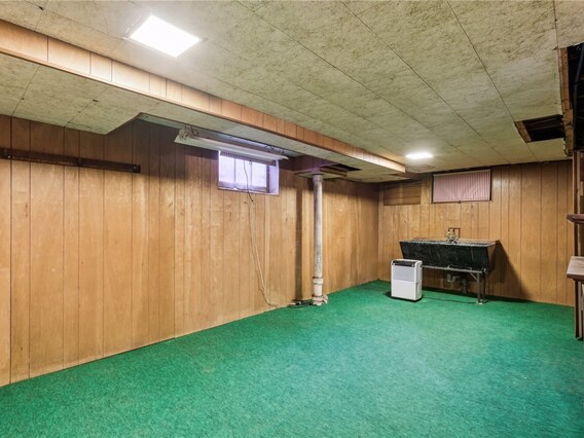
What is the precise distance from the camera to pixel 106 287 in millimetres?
2896

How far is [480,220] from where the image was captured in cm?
571

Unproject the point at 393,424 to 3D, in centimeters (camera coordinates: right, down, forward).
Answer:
(63, 129, 202)

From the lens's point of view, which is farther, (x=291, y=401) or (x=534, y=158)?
(x=534, y=158)

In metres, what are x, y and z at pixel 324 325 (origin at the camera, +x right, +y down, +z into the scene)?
(0.39, 1.31, 3.91)

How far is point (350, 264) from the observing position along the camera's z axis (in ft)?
20.3

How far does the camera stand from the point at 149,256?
3.18 m

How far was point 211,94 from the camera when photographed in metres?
2.32

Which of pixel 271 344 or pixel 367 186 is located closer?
pixel 271 344

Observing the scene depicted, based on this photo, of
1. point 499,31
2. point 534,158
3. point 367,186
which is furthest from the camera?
point 367,186

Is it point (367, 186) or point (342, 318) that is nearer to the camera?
point (342, 318)

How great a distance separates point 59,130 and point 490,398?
3980 mm

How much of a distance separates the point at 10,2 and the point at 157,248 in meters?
2.31

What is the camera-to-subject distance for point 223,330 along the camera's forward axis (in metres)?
3.64

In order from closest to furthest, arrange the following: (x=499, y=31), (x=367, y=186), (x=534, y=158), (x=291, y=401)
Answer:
1. (x=499, y=31)
2. (x=291, y=401)
3. (x=534, y=158)
4. (x=367, y=186)

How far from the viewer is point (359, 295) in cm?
550

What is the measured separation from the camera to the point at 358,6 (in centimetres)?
141

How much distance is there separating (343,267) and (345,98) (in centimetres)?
410

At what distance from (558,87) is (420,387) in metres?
2.38

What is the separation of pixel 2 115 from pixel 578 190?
5.03 metres

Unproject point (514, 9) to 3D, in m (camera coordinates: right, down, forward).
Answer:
(1.00, -0.94, 1.46)

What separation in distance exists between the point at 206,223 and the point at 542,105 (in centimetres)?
335

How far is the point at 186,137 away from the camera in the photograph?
3026 millimetres
